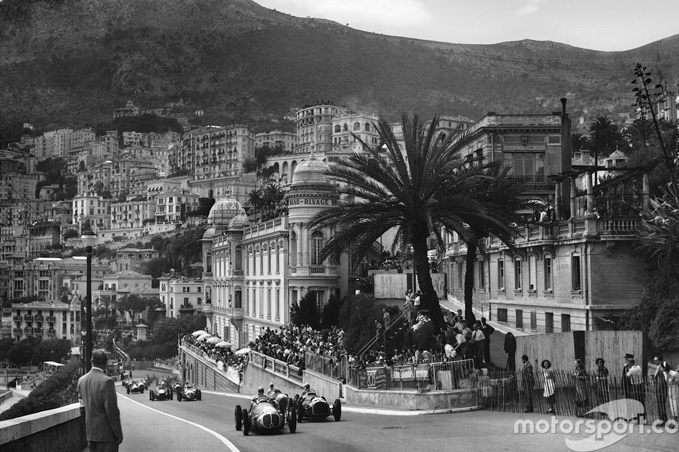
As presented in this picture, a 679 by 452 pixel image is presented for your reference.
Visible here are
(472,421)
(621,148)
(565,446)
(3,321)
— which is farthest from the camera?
(3,321)

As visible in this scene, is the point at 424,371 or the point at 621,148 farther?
the point at 621,148

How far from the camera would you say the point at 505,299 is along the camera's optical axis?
34.3m

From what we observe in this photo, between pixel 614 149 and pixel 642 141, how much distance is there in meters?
14.0

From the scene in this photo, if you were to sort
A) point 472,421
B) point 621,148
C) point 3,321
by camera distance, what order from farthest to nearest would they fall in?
point 3,321, point 621,148, point 472,421

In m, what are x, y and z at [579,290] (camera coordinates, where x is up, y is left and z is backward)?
(-2.14, -8.03, -26.77)

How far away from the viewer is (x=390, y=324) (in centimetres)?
3421

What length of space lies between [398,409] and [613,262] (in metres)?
8.62

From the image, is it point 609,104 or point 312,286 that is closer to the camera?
point 312,286

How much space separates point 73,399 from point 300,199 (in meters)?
17.7

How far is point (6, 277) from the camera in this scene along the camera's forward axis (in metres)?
71.0

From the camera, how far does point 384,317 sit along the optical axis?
35.1m

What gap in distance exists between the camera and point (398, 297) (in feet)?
136

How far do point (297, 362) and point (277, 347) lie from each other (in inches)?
268

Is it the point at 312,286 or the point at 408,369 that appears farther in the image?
the point at 312,286

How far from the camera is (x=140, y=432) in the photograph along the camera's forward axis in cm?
1863

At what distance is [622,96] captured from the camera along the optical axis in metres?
76.3

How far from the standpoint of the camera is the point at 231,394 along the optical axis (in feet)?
146

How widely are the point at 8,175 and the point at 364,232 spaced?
1033 inches

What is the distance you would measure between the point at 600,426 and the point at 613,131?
4750 cm

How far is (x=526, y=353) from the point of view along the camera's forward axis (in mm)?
22101

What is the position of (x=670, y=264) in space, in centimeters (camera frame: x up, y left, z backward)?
(-111, -947, -2290)

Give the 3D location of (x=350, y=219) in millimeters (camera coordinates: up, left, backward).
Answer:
(226, -370, -27278)
